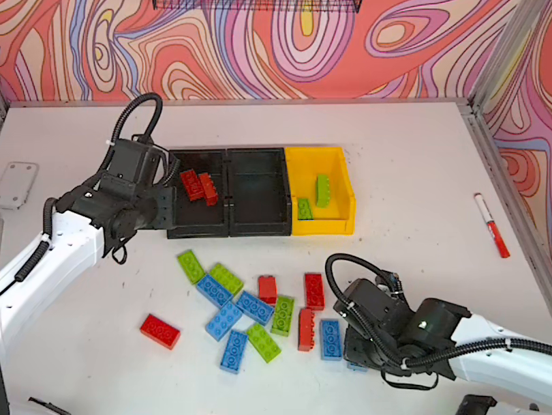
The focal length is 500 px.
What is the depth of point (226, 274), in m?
0.93
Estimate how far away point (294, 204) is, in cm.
96.2
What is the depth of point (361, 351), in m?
0.75
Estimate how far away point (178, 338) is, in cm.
86.5
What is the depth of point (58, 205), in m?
0.59
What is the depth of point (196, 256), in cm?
96.3
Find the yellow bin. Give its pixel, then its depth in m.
(304, 172), 1.112 m
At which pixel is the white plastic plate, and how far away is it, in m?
(18, 180), 1.073 m
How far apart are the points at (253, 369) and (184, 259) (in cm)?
23.6
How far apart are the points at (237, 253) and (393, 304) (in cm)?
36.5
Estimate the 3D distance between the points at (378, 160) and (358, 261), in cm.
42.6
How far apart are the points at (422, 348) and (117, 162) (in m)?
0.44
